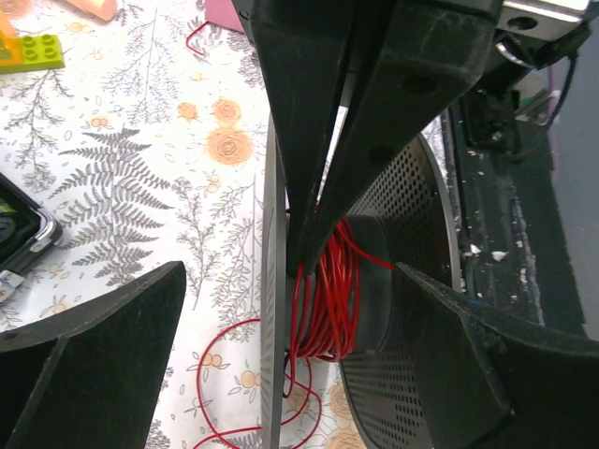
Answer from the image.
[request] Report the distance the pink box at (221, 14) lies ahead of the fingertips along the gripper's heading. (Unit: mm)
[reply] 344 mm in the pointing direction.
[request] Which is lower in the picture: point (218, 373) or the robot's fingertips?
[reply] Point (218, 373) is lower in the picture.
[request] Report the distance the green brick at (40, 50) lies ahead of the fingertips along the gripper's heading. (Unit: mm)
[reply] 265 mm in the pointing direction.
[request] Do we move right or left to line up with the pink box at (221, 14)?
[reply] Left for the pink box at (221, 14).
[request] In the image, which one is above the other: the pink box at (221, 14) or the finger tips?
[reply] The pink box at (221, 14) appears above the finger tips in the image.
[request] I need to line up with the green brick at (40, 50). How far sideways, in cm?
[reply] My estimate is 23.8 cm left.
